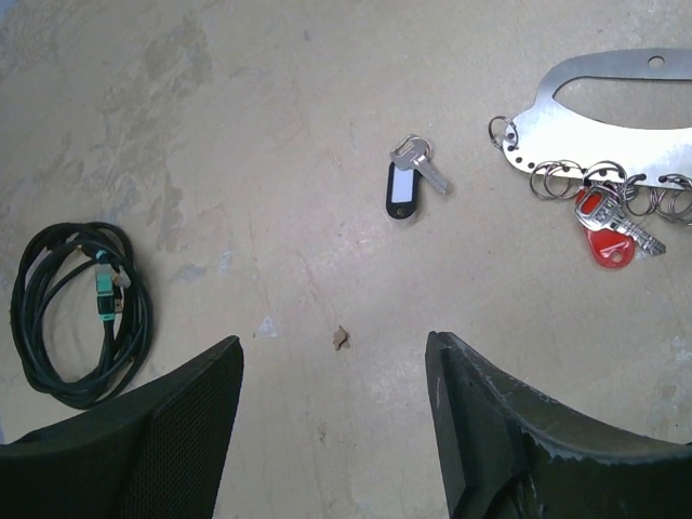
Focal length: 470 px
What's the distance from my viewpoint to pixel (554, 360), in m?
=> Around 0.268 m
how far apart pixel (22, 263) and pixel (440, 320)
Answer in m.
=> Around 0.423 m
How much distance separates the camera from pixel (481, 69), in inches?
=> Around 12.1 in
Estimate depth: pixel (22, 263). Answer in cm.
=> Around 47.4 cm
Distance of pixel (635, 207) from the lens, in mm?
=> Around 257 mm
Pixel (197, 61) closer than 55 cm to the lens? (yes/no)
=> Yes
